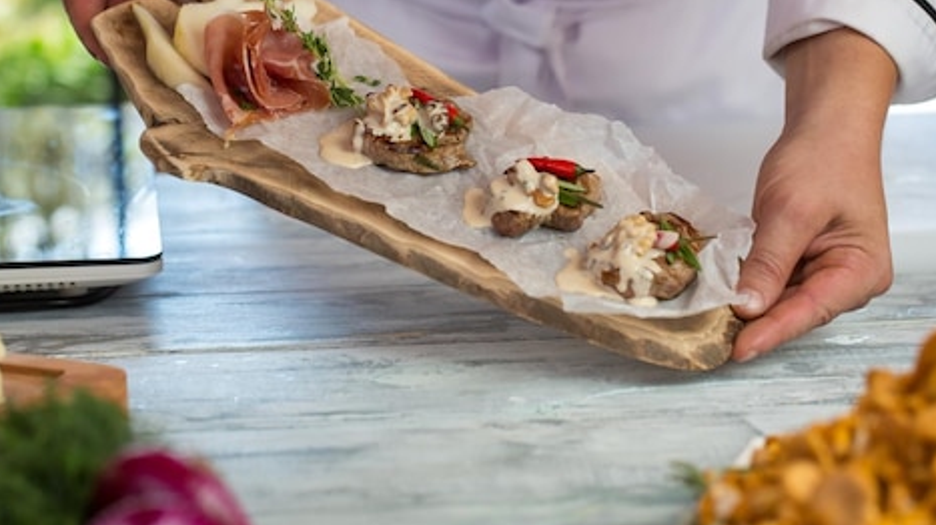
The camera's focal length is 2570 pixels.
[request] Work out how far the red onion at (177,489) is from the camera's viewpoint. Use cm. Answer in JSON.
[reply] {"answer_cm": 103.0}
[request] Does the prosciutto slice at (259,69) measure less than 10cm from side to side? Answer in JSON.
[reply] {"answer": true}
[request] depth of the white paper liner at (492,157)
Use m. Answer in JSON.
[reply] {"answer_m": 1.491}
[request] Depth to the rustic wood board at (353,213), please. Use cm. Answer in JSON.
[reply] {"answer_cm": 142.1}
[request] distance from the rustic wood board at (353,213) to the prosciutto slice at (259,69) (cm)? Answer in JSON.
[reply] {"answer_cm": 13.6}
